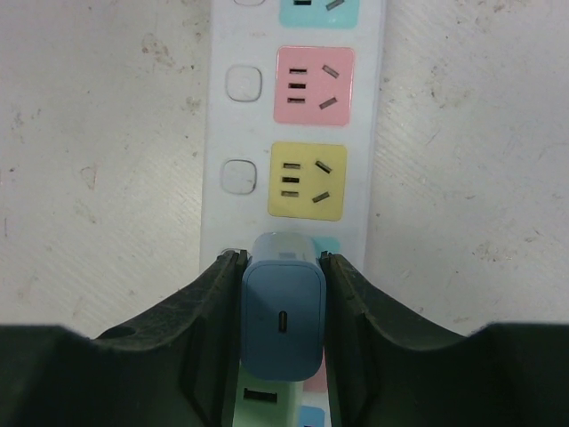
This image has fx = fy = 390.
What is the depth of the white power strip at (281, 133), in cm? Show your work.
True size ≈ 7.6 cm
Endpoints: (207, 130), (373, 138)
Size in pixels = √((373 − 207)² + (138 − 130)²) = 166 px
Depth = focal length × true size / size in pixels = 390 × 7.6 / 166 = 17.9 cm
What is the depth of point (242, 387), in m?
0.14
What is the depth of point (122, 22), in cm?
20.8
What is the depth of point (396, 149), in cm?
19.8
